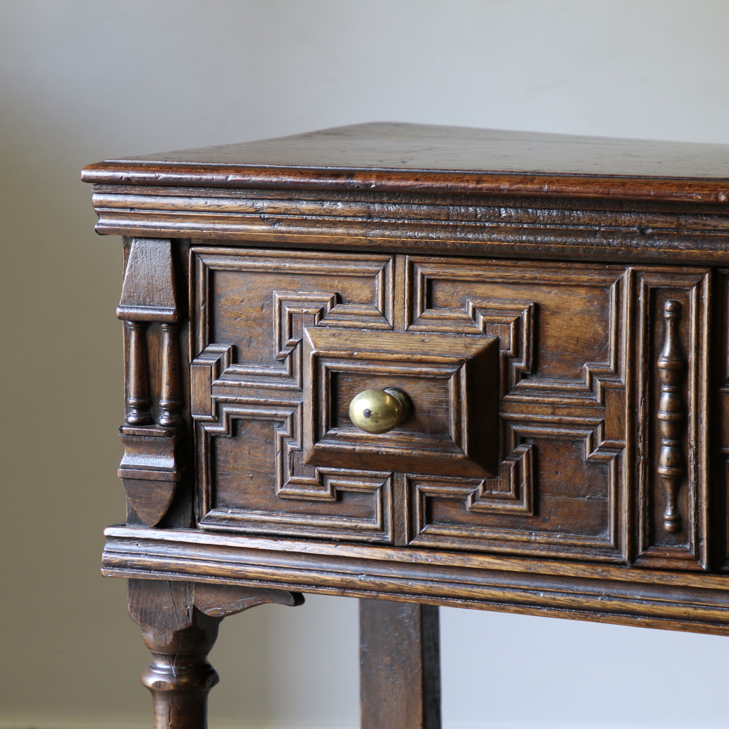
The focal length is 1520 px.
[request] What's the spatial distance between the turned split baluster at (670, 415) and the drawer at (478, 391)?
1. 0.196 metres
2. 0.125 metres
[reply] 2
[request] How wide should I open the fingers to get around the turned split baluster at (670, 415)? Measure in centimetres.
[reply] 1.6 centimetres
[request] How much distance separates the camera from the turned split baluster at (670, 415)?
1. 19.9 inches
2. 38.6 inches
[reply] 2
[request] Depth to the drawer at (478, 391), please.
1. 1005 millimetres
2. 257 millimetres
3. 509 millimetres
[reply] 1
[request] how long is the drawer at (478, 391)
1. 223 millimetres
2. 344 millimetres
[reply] 2
